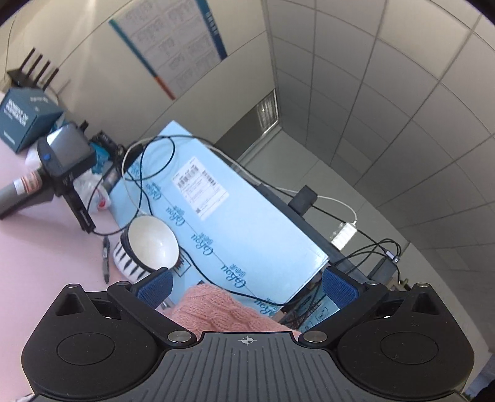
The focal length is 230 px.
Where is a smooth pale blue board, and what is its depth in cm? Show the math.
Location: (253, 245)
Edge pixels: (195, 262), (257, 192)
Size in the image = √((257 − 195)² + (262 − 192)²) = 94 px
Physical size ≈ 18.6 cm
Depth = focal length × physical size ÷ size in the image = 230 × 18.6 ÷ 94 = 45.5 cm
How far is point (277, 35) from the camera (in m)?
2.14
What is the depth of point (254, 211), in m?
0.44
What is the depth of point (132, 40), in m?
1.26
